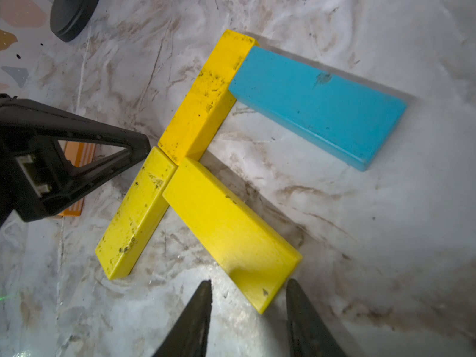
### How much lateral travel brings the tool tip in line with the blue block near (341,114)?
Right by 4.1 centimeters

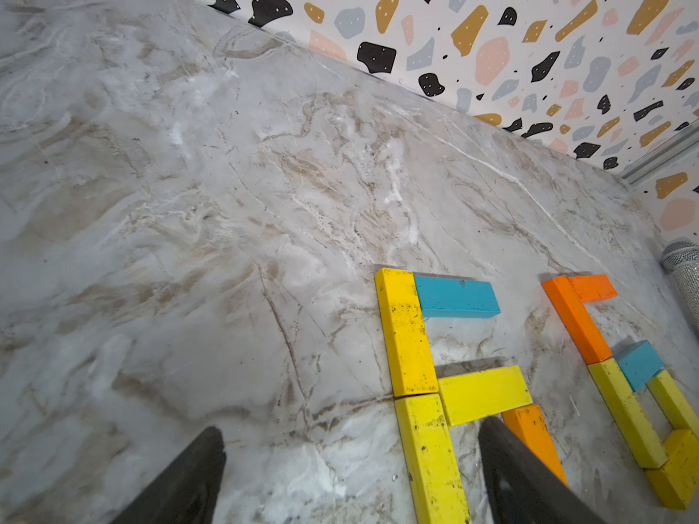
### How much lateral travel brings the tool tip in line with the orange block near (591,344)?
Right by 25.8 centimeters

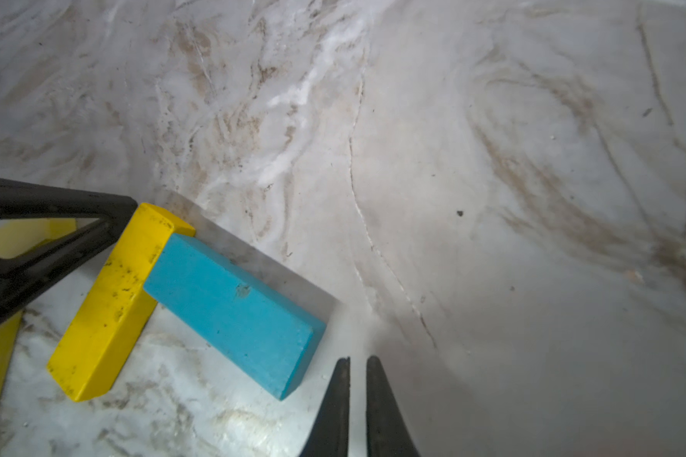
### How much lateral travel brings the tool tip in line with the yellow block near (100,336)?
Left by 12.7 centimeters

